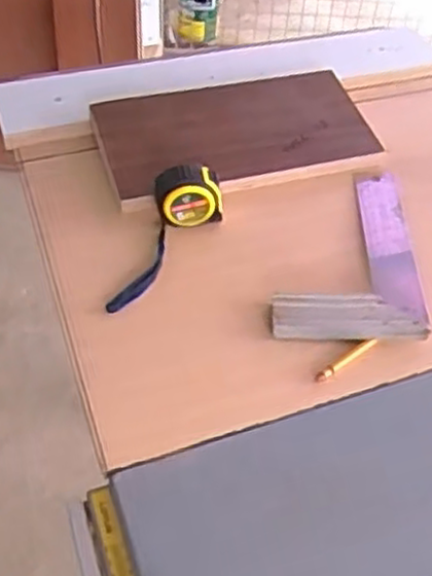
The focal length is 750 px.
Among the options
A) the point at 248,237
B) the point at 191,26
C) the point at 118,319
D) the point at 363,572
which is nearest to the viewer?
the point at 363,572

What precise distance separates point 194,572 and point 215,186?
1.149ft

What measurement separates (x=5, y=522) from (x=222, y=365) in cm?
96.4

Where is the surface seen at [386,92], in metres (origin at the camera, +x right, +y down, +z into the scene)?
(0.220, -0.253, 0.942)

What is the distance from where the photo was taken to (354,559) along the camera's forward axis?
0.53 metres

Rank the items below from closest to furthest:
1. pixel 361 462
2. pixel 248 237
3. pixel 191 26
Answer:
1. pixel 361 462
2. pixel 248 237
3. pixel 191 26

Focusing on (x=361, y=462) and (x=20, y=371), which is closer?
(x=361, y=462)

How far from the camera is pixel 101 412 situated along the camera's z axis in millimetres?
599

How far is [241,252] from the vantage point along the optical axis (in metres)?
0.73

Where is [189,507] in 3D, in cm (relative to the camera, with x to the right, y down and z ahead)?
(-1.8, 15.7, 55.7)

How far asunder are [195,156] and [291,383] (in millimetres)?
279

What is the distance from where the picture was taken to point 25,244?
1.86 metres

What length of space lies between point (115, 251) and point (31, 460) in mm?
949

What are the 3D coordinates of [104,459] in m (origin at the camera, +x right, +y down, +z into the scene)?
(-0.083, 0.127, 0.578)

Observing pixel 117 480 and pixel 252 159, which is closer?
pixel 117 480

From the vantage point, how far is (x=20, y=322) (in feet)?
5.82

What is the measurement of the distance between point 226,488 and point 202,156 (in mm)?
357

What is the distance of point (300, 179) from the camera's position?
79.7 centimetres

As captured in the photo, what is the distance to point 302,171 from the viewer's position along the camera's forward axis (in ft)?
2.63

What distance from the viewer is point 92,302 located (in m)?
0.68

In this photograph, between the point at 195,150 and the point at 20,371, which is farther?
the point at 20,371

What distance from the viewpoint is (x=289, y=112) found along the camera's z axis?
2.759ft

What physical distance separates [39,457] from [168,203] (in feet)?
3.24
